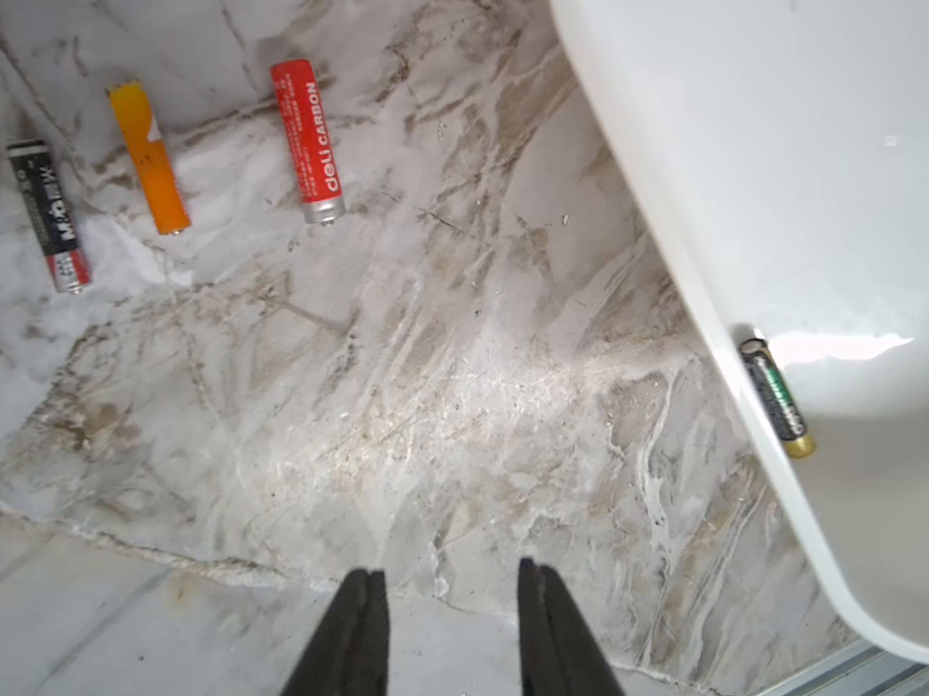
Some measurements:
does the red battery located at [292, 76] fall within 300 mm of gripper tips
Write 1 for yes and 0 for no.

1

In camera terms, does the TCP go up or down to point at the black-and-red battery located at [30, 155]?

up

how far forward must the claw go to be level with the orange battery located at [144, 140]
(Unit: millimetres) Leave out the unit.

109

